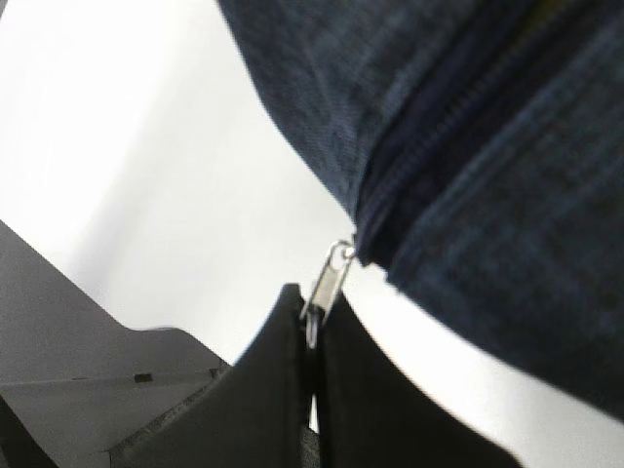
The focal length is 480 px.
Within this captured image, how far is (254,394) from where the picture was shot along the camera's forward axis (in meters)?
0.072

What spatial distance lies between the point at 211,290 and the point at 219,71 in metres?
0.141

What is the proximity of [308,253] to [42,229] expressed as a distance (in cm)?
27.1

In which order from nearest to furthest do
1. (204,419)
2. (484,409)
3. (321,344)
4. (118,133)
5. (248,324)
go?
1. (204,419)
2. (321,344)
3. (484,409)
4. (248,324)
5. (118,133)

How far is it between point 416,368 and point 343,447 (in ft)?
0.532

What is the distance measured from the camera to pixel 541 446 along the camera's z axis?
0.587 feet

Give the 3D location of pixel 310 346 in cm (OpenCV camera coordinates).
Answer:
(-0.1, 2.6, 9.5)

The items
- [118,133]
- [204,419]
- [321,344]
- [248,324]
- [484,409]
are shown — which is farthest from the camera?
[118,133]

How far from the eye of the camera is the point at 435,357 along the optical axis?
20.7cm

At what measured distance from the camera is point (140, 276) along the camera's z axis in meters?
0.320

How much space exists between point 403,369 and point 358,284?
0.145 feet

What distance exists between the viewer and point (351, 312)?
0.101 m

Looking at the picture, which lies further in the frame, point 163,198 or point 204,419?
point 163,198

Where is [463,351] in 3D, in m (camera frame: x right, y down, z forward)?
(0.063, 0.057, 0.202)

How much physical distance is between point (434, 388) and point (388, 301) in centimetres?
4.2

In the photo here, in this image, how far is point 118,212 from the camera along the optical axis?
346 mm

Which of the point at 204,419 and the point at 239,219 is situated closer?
the point at 204,419

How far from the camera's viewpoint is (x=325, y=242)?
0.247m

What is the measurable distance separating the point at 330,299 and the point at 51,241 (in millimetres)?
359

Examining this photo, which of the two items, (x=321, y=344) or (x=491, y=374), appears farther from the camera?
(x=491, y=374)

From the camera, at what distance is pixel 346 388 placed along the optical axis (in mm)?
74

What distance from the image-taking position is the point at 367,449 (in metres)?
0.058

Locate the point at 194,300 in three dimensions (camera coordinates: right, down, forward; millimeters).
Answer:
(-72, 51, 290)
